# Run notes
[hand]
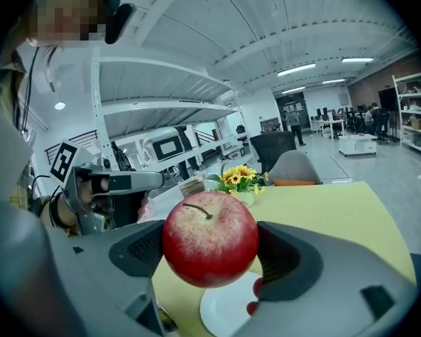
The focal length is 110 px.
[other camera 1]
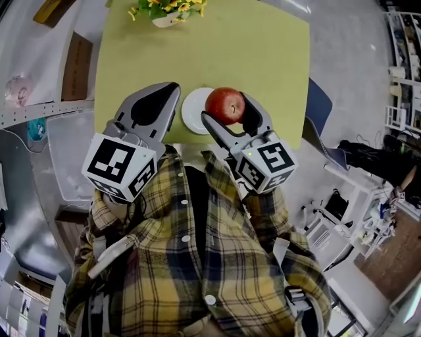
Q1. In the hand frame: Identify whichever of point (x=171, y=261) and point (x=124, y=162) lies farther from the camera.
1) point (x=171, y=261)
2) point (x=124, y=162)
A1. 2

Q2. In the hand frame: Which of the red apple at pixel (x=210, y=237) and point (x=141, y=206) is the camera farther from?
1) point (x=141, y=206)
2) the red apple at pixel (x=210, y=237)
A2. 1

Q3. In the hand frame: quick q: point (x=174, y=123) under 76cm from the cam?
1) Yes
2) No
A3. 2

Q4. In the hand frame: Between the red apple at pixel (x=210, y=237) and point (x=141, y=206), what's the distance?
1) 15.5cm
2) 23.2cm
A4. 1

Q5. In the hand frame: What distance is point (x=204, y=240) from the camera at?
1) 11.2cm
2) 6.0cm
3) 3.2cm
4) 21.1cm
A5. 2

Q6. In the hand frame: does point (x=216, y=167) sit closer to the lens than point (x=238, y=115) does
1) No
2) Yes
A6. 2

